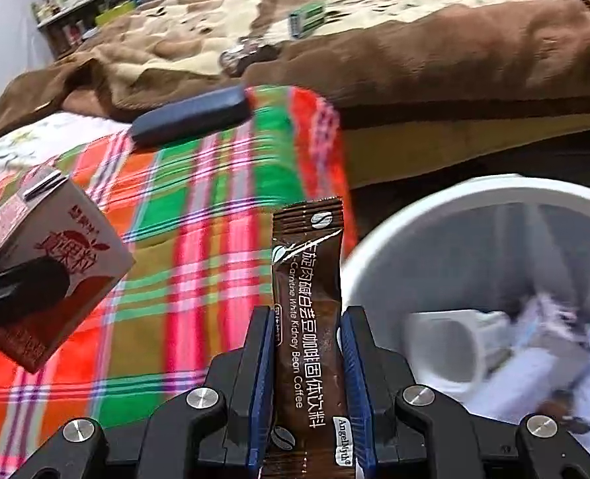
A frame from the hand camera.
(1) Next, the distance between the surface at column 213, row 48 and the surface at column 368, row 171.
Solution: 18.8 in
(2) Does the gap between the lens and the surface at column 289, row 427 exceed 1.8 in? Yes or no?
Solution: Yes
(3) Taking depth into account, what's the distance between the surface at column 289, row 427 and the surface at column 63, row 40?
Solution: 109.6 in
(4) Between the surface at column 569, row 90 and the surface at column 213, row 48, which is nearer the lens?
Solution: The surface at column 569, row 90
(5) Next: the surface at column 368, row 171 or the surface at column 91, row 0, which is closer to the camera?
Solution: The surface at column 368, row 171
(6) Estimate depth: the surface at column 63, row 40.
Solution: 81.2 in
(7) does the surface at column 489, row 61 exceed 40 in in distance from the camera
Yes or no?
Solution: No
